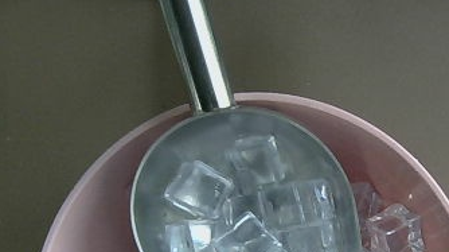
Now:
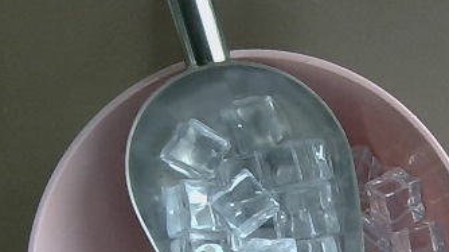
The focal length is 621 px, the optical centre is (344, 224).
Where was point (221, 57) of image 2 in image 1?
[225, 101]
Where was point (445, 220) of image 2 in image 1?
out of view
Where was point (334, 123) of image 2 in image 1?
[336, 166]
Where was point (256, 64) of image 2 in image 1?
[259, 109]
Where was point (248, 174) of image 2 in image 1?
[250, 215]
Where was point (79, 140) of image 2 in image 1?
[85, 180]
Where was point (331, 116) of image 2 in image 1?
[333, 159]
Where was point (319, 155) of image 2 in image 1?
[321, 195]
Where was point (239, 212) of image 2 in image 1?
out of view
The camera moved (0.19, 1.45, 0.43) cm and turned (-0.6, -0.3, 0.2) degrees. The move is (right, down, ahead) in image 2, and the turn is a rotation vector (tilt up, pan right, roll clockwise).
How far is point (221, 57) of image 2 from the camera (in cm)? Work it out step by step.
Match in image 1: (225, 101)
Lens distortion: small
With the camera's turn undone = (225, 101) rotated by (0.6, 0.3, -0.2) degrees = (228, 95)
Shift in y = 95 - 57 = 38 px
Pixels from centre = 95 - 224 = -129 px
Depth = (focal length × move down - pixels from centre × move ahead) / shift = (621 × 1.45 - (-129) × 0.43) / 38 = (900.45 - (-55.47)) / 38 = 955.92 / 38 = 25.2 cm
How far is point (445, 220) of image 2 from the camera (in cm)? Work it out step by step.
Match in image 1: out of view, so can't triangulate
Depth by eye ≈ 29.1 cm
